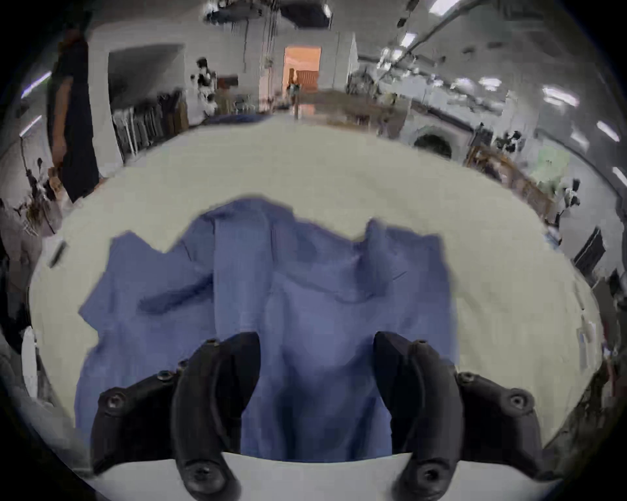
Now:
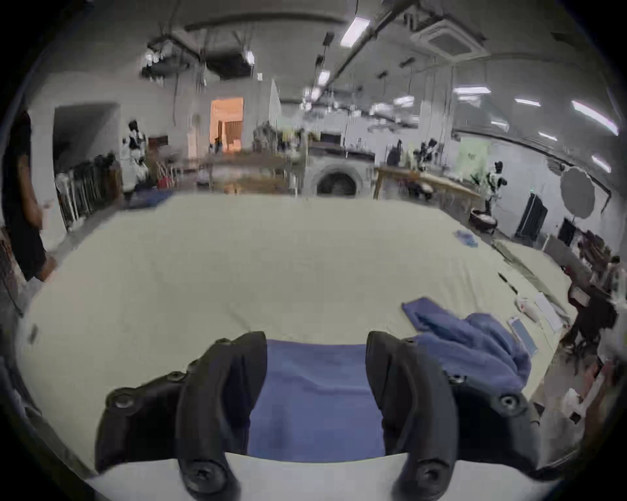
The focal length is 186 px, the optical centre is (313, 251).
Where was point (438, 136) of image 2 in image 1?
[521, 130]
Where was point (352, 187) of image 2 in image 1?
[447, 154]
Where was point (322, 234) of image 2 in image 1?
[455, 187]
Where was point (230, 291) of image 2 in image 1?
[402, 215]
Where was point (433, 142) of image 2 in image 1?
[517, 134]
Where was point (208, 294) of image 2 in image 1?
[375, 211]
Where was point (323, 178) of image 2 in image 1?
[421, 137]
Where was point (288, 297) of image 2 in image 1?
[460, 239]
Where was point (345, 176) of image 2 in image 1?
[442, 141]
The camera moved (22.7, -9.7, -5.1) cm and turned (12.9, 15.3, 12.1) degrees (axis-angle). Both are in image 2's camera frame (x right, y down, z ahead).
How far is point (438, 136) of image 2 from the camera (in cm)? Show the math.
Match in image 1: (521, 130)
Lens distortion: too large to triangulate
Depth ≈ 482.7 cm
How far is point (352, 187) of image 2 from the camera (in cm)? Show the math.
Match in image 1: (447, 154)
Lens distortion: too large to triangulate
Depth ≈ 156.4 cm
